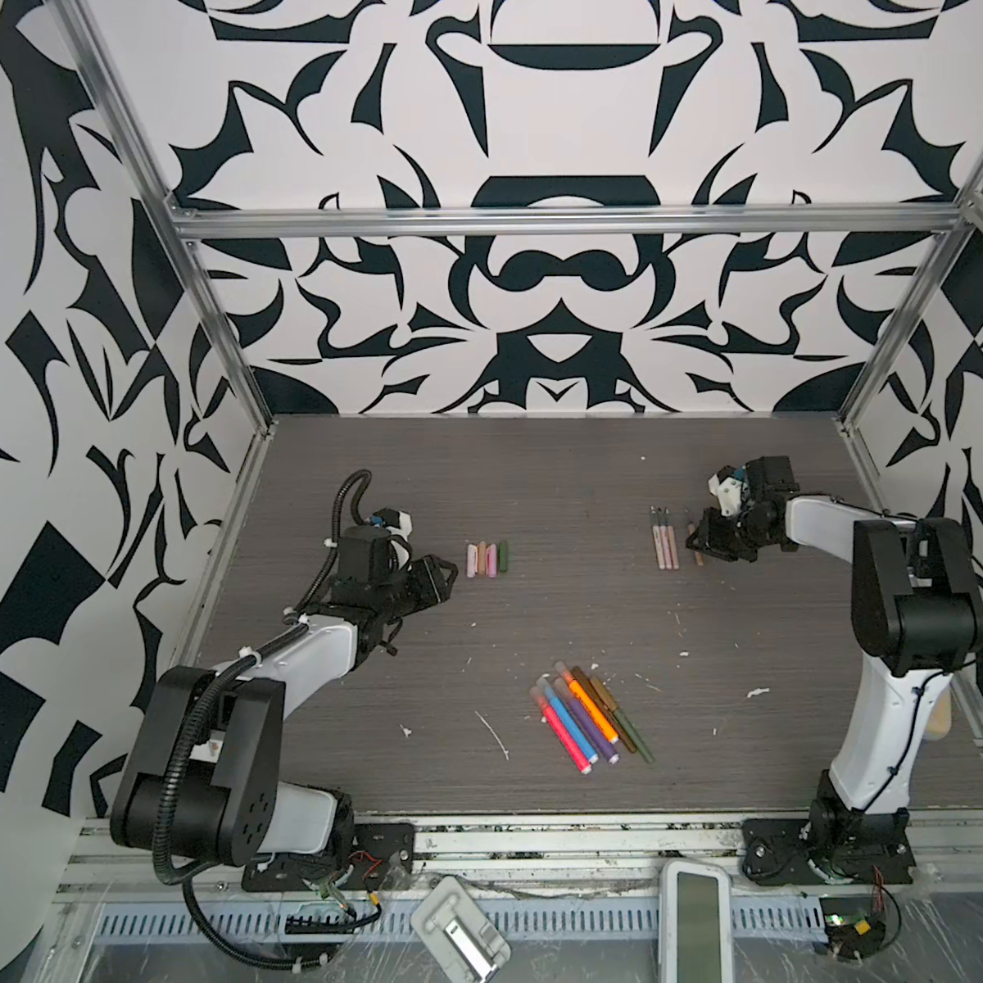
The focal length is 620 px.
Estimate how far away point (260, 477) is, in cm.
118.9
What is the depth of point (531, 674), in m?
0.90
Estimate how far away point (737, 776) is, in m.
0.81
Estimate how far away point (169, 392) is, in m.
0.98
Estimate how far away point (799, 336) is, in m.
1.14
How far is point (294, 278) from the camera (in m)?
1.04
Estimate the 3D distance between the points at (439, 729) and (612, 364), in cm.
70.8
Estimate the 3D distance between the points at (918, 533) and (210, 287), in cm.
108.0
